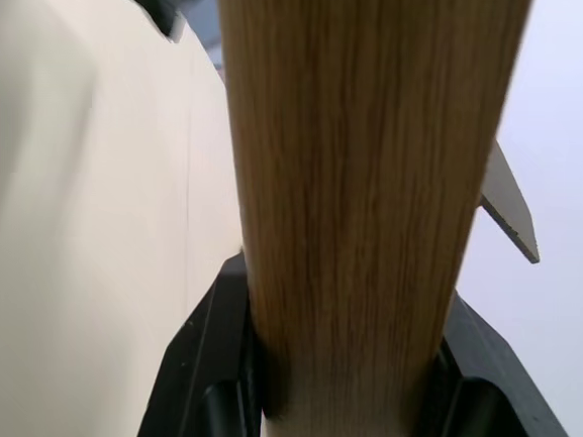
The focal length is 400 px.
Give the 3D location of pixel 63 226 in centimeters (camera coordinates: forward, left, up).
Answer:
(20.7, 12.1, -0.4)

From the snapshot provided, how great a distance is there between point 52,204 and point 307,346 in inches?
7.72

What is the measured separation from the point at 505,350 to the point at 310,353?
0.099 feet

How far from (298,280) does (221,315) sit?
0.018 meters

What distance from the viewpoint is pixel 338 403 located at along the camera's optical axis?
6.6 centimetres

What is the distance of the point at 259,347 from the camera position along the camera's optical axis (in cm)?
6.4

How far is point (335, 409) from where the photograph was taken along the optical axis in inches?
2.63

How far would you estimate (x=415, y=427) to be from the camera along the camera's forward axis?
70 millimetres

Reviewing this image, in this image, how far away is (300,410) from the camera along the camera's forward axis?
0.223ft

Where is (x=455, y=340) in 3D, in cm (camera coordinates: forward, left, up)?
(6.2, -2.5, -1.9)

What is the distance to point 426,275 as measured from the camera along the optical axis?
55 mm

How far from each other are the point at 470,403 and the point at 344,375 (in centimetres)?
1.8

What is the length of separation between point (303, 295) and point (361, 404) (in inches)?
0.96

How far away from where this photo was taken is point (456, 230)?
0.053 m

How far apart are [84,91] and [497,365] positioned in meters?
0.307

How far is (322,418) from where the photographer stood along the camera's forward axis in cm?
6.8

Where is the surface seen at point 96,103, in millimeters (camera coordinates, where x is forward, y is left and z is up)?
(290, 145, 86)

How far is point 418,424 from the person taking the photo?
68mm
